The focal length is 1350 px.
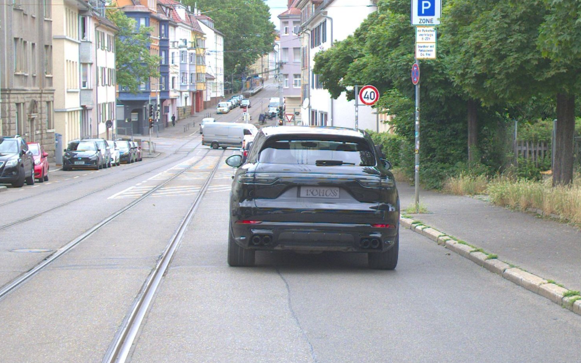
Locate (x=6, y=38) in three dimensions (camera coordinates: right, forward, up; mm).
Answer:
(-12266, 58466, 6140)

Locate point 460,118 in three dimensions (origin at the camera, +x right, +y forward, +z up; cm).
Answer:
(443, 3517, 164)

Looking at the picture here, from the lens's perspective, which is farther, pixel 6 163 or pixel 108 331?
pixel 6 163

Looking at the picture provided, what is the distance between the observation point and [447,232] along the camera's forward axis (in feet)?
70.6

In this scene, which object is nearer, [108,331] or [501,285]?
[108,331]

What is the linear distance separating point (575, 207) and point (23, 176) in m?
24.6

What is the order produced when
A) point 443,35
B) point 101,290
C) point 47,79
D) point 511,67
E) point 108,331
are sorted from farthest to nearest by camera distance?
point 47,79, point 443,35, point 511,67, point 101,290, point 108,331

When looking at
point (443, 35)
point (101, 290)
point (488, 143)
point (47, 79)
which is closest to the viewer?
point (101, 290)

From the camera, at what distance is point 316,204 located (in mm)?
14581

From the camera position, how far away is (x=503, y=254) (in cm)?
1751

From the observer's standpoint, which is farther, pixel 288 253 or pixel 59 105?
pixel 59 105

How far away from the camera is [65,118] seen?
80051mm

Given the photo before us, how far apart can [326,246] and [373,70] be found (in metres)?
26.0

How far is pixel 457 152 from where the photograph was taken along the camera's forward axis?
34538mm

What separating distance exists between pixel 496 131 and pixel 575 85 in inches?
549

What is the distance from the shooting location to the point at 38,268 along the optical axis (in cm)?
1612

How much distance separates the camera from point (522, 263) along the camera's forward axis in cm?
1635

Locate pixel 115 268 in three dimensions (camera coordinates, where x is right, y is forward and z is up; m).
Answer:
(-2.04, 15.77, -1.01)

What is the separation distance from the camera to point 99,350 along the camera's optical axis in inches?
379

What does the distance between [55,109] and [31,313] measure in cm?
6742

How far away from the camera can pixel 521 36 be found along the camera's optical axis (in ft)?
71.6

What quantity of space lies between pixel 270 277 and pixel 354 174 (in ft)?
4.74

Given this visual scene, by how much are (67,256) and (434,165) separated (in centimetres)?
1968
